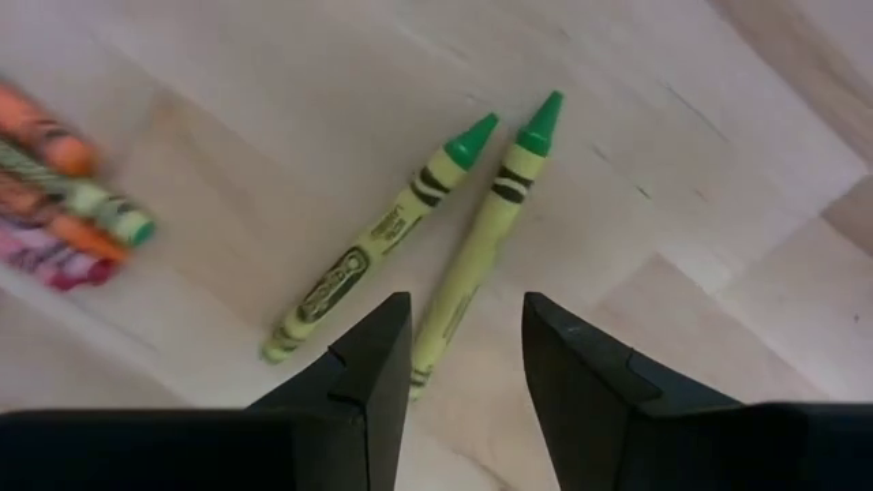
Relative to the jaws, the side-to-side position of the orange crayon seen at 32,128 is eleven centimetres left.
The planar move that aligns the end effector with the green crayon seen at 89,202 is ten centimetres left and two centimetres up.
In the end effector frame, the vertical misalignment between the approach axis and the orange crayon seen at 32,128 is four centimetres up.
The TCP must translate sideways to align with the yellow-green crayon seen at 528,152, by one centimetre right.
